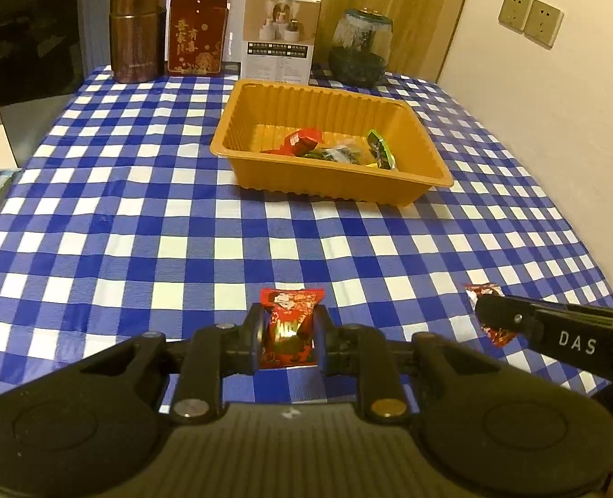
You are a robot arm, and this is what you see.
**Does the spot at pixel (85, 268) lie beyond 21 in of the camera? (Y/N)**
N.

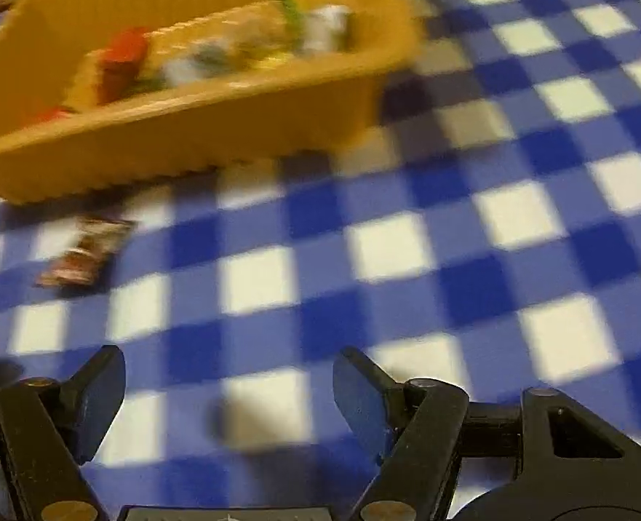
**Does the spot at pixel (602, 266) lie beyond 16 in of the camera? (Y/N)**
N.

